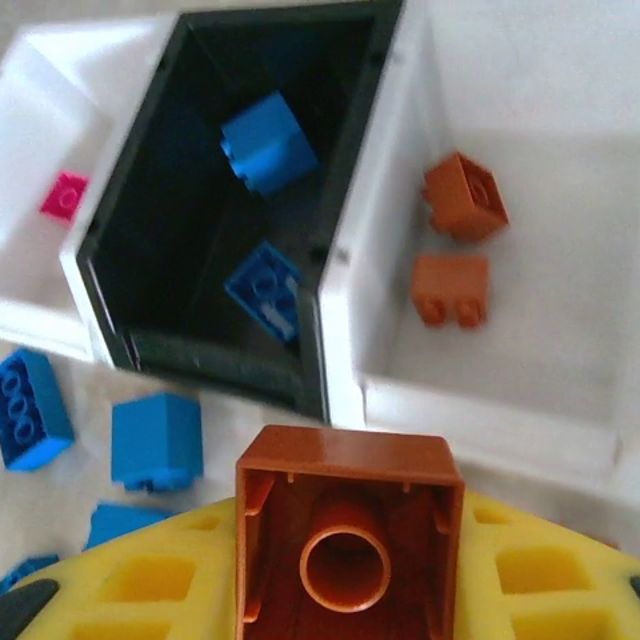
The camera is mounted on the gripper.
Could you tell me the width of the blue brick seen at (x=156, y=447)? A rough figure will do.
4 centimeters.
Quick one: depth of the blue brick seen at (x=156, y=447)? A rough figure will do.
24 centimeters.
